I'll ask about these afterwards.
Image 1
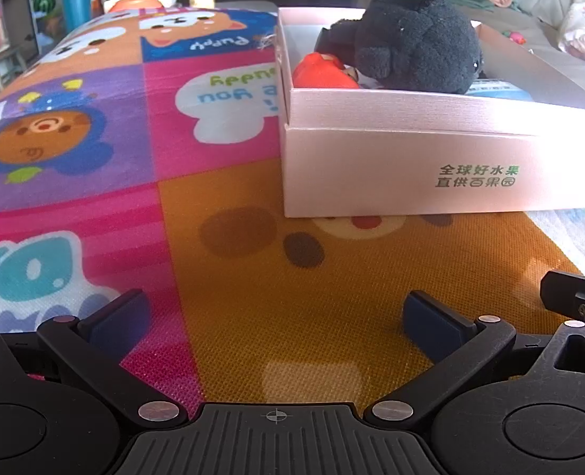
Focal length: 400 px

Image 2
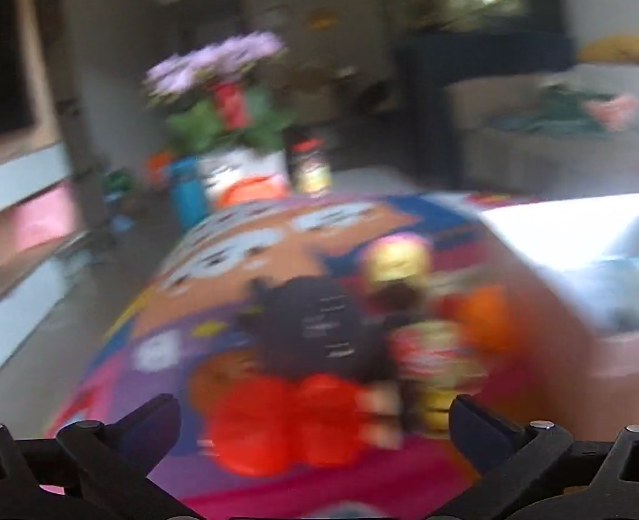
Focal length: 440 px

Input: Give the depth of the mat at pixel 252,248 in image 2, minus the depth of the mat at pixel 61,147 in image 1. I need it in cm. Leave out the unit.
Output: 23.3
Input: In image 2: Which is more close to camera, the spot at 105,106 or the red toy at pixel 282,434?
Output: red toy at pixel 282,434
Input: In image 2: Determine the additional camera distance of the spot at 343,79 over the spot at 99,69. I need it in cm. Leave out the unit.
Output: 97.8
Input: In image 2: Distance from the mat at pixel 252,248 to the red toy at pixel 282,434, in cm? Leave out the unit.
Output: 30.7
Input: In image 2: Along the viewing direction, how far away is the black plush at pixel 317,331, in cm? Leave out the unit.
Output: 22.0
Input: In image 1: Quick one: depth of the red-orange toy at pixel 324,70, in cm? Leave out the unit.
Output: 21.9
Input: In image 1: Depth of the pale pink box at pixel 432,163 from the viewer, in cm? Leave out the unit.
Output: 17.7
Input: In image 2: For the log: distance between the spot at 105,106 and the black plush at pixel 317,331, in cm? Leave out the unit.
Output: 337.7
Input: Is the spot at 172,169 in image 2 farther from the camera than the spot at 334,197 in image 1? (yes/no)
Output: yes
